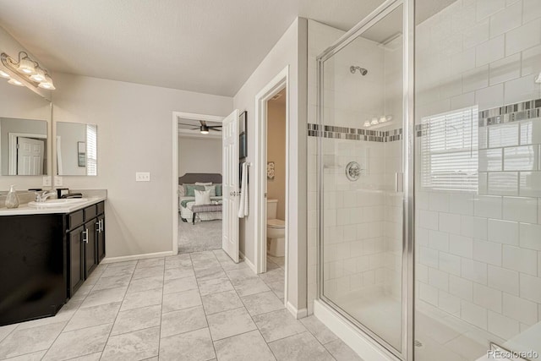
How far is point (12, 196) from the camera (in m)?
2.033
